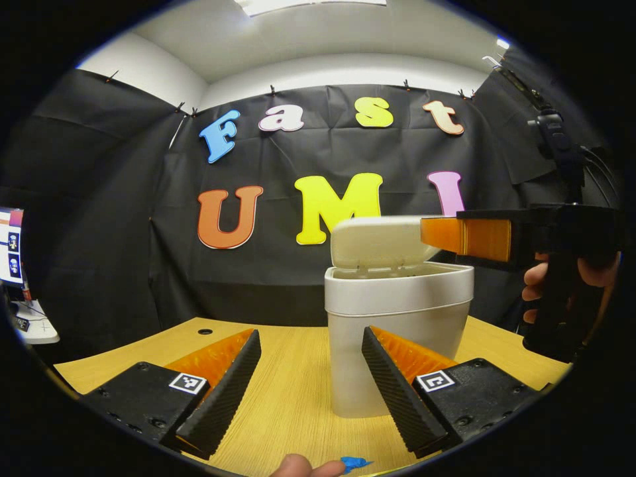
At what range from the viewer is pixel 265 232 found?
2.453 feet

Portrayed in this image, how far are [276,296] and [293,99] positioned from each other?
1.056 meters

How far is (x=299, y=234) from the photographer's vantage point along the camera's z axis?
2.438ft

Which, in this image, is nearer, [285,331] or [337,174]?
[285,331]

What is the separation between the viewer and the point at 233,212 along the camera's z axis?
0.773 metres

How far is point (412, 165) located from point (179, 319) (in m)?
1.224

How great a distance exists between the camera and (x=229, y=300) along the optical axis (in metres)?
0.709

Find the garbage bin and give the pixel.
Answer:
[397, 331]

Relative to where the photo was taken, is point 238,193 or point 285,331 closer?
point 285,331

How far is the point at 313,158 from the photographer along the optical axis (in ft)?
2.628

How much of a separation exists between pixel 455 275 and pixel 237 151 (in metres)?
0.957

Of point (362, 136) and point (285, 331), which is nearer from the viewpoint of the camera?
point (285, 331)

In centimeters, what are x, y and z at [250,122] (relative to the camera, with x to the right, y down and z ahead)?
(-32.4, -64.3, 85.3)

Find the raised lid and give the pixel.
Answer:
(379, 240)

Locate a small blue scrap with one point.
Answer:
[351, 461]

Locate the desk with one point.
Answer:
(283, 404)

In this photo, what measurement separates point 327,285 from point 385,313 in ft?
0.235

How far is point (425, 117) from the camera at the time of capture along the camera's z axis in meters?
0.774

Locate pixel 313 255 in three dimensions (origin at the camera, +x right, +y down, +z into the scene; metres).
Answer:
(-0.015, 0.065, 0.720)

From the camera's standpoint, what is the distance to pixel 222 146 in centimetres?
84.2

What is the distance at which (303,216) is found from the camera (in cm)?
75.5
